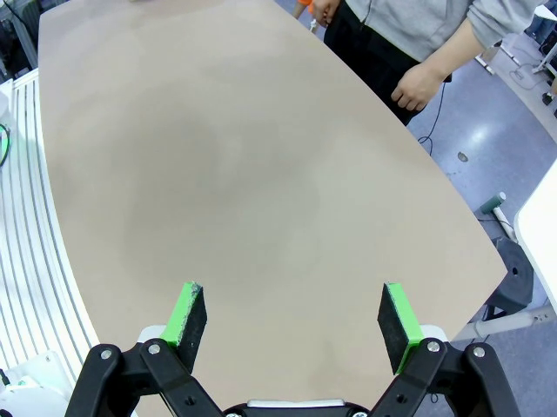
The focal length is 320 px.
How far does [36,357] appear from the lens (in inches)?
15.59

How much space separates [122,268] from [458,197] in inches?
21.53

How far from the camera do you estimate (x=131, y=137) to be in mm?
451

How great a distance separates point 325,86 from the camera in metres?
0.556

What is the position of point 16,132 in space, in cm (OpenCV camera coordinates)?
(-69.3, -21.6, 58.7)

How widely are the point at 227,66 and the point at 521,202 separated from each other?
7.048ft

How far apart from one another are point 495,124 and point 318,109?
92.03 inches

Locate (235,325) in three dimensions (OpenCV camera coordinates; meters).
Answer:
(-0.054, 0.135, 0.362)

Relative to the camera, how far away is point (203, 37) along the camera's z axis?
579mm

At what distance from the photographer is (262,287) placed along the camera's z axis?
38.6 cm

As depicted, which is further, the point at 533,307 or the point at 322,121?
the point at 533,307

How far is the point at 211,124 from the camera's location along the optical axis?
48.1cm

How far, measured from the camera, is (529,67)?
260.5 cm

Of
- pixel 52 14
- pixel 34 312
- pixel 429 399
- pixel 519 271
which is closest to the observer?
pixel 34 312

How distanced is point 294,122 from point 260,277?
0.865ft

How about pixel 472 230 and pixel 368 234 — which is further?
pixel 472 230

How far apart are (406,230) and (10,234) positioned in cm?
76.9

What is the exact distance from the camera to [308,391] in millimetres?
339

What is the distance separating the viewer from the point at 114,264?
1.208ft

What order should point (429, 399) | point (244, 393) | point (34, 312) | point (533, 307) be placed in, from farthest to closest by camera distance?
point (533, 307) > point (429, 399) > point (34, 312) > point (244, 393)

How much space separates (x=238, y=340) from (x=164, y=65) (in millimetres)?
503

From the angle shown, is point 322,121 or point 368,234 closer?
point 368,234

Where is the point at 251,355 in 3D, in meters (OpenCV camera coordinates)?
(-0.034, 0.170, 0.349)
